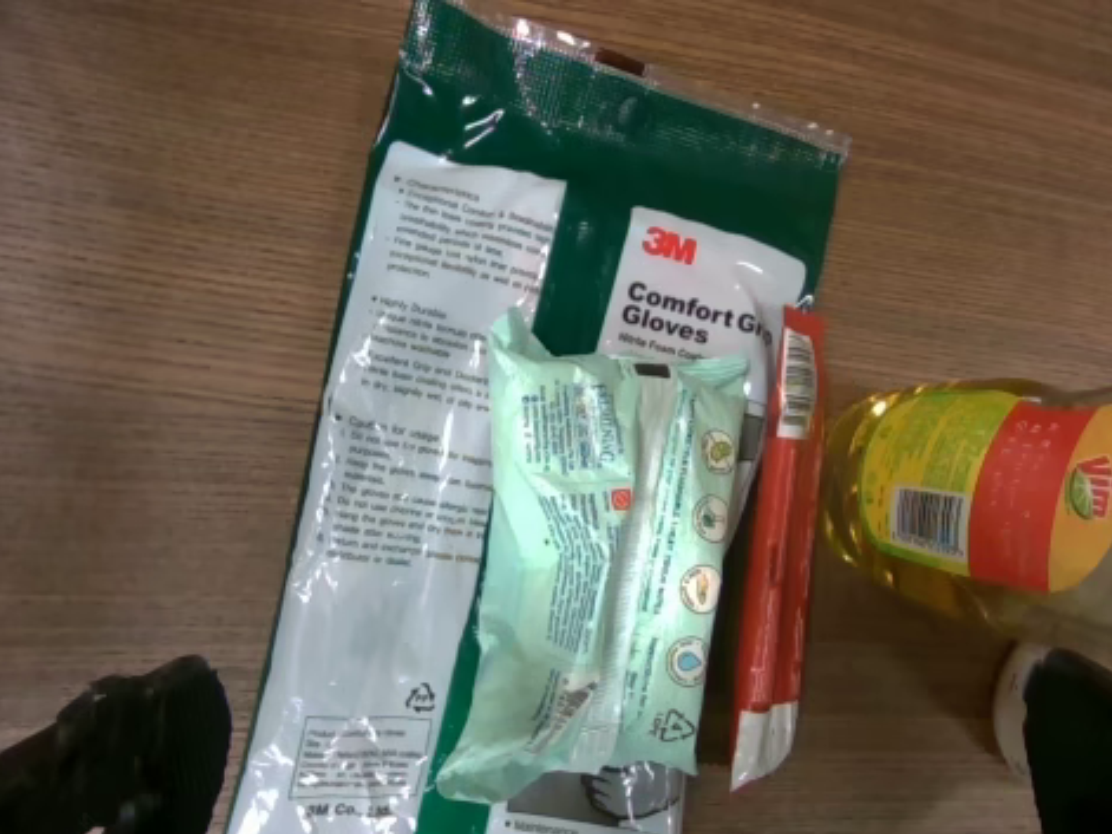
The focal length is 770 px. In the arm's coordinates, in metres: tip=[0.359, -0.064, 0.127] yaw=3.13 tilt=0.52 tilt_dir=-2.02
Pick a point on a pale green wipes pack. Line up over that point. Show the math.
Pale green wipes pack: at (617, 426)
Going straight down, the gripper lands at: (531, 562)
Gap right in the image ≈ 0.021 m
Gap up in the image ≈ 0.034 m
Image right, in the arm's axes = (cos(yaw), sin(yaw)) = (cos(3.13), sin(3.13)) = (-1.000, 0.012)
Image up, in the arm's axes = (-sin(yaw), cos(yaw)) = (-0.012, -1.000)
Move = gap right × image right + gap up × image up = 0.021 × (-1.000, 0.012) + 0.034 × (-0.012, -1.000) = (-0.021, -0.034) m
Target = tip + move = (0.359, -0.064) + (-0.021, -0.034) = (0.338, -0.098) m
Length of the move = √((-0.021)² + (-0.034)²) = 0.040 m
Lined up to begin with (within 0.02 m)? 0.040 ≥ 0.02, so no
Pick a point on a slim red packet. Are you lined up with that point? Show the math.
Slim red packet: at (775, 603)
Going straight down, the gripper lands at: (531, 562)
Gap right in the image ≈ 0.075 m
Gap up in the image ≈ -0.018 m
Image right, in the arm's axes = (cos(yaw), sin(yaw)) = (cos(3.13), sin(3.13)) = (-1.000, 0.012)
Image up, in the arm's axes = (-sin(yaw), cos(yaw)) = (-0.012, -1.000)
Move = gap right × image right + gap up × image up = 0.075 × (-1.000, 0.012) + (-0.018) × (-0.012, -1.000) = (-0.075, 0.019) m
Target = tip + move = (0.359, -0.064) + (-0.075, 0.019) = (0.284, -0.045) m
Length of the move = √((-0.075)² + 0.019²) = 0.077 m
Lined up (within 0.02 m)? 0.077 ≥ 0.02, so no
